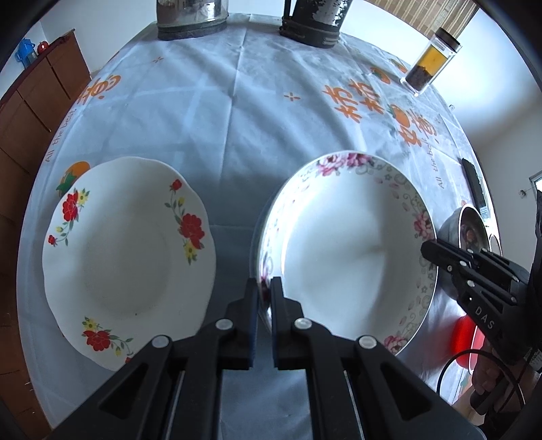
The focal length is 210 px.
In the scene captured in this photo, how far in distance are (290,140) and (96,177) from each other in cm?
20.4

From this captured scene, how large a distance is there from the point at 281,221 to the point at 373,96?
12.59 inches

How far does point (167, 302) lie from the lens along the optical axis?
0.473 ft

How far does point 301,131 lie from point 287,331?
0.702 ft

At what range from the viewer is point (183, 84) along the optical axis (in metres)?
0.22

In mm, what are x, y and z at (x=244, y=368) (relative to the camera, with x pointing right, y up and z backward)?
(-8, -51, -65)

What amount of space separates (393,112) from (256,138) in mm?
274

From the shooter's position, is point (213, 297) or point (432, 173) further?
point (432, 173)

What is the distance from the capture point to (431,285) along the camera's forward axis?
0.479 feet

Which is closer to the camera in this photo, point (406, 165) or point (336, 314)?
point (336, 314)

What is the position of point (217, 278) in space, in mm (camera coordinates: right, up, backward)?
(-39, -38, -164)

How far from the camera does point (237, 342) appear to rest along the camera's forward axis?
7.1 centimetres

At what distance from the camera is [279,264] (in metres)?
0.15

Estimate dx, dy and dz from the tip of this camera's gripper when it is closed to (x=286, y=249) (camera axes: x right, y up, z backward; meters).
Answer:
(0.016, 0.021, -0.025)

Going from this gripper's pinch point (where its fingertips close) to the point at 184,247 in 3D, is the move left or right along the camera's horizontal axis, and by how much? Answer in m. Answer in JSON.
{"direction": "left", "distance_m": 0.062}

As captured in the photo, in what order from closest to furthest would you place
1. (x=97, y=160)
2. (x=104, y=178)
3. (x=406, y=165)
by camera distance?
(x=104, y=178)
(x=97, y=160)
(x=406, y=165)

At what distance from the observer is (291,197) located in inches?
5.76

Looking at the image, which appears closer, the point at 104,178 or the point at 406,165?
the point at 104,178

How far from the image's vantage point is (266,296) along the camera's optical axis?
4.69 inches

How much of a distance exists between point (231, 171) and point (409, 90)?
20.02 inches

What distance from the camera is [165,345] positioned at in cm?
6.3

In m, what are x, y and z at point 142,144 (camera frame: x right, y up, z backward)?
(-0.135, 0.096, -0.185)

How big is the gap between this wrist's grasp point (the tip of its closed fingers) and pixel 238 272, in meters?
0.04

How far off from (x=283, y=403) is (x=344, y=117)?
341 mm

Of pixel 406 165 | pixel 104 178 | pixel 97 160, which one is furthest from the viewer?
pixel 406 165

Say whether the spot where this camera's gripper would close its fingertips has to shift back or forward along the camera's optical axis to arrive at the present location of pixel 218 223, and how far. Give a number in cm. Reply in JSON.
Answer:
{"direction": "forward", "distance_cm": 4.6}

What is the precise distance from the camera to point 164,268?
154mm
